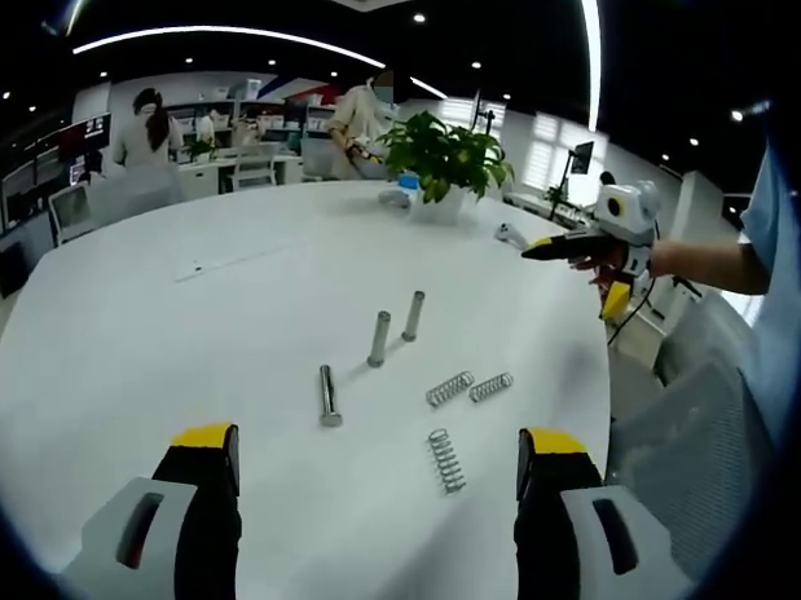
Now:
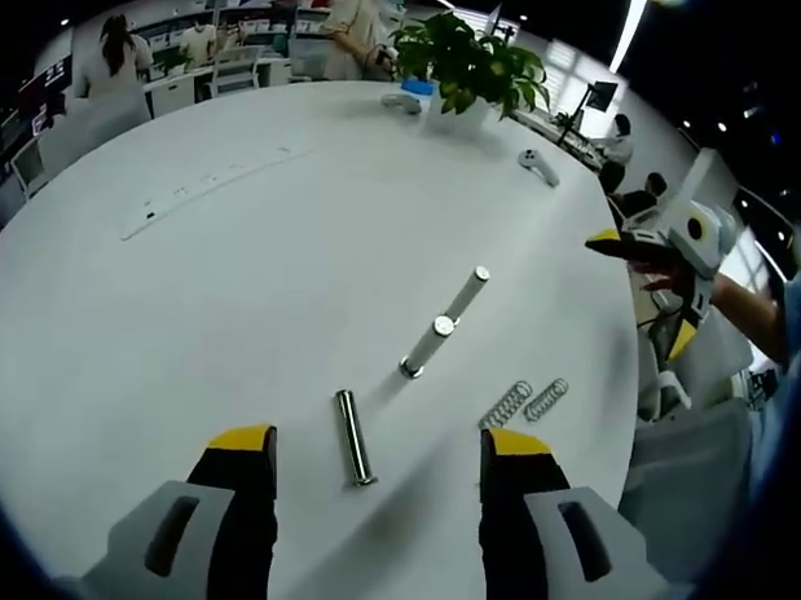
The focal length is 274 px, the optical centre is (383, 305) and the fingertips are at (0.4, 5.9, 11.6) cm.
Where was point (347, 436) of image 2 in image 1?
[322, 389]
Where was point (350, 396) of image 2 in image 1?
[327, 368]
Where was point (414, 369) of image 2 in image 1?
[377, 360]
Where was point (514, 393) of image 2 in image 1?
[459, 379]
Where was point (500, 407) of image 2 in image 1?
[445, 384]
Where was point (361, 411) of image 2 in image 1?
[336, 381]
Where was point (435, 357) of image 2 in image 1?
[396, 354]
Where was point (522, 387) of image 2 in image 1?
[466, 375]
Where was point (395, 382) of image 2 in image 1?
[362, 368]
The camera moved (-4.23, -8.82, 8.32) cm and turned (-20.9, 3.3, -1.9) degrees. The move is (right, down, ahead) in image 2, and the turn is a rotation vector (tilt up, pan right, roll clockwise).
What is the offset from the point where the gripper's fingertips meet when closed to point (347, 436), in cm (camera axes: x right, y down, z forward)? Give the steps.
Match in image 1: (322, 389)
Lens distortion: small
Without the rotation = (322, 389) rotated by (20.9, -3.3, 1.9) degrees = (307, 285)
Parallax in y = 285 - 436 = -151 px
Pixels from centre = 285 - 305 = -20 px
Depth = (focal length × move down - pixels from centre × move ahead) / parallax = (274 × (-8.82) - (-20) × 8.32) / (-151) = (-2416.68 - (-166.4)) / (-151) = -2250.28 / (-151) = 14.9 cm
Right of the camera ≈ -2.2 cm
Down from the camera ≈ 7.8 cm
Offset = (right, down, depth) - fingertips = (-2.2, 7.8, 14.9) - (0.4, 5.9, 11.6) = (-2.6, 1.9, 3.3) cm
If I closed now, would that point be between the fingertips? no
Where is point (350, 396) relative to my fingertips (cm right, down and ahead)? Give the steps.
Match in image 1: (327, 368)
Lens distortion: small
Without the rotation = (327, 368) rotated by (20.9, -3.3, 1.9) degrees = (311, 265)
Parallax in y = 265 - 396 = -131 px
Pixels from centre = 265 - 305 = -40 px
Depth = (focal length × move down - pixels from centre × move ahead) / parallax = (274 × (-8.82) - (-40) × 8.32) / (-131) = (-2416.68 - (-332.8)) / (-131) = -2083.88 / (-131) = 15.9 cm
Right of the camera ≈ -2.1 cm
Down from the camera ≈ 5.6 cm
Offset = (right, down, depth) - fingertips = (-2.1, 5.6, 15.9) - (0.4, 5.9, 11.6) = (-2.5, -0.3, 4.3) cm
If I closed now, would that point be between the fingertips? no
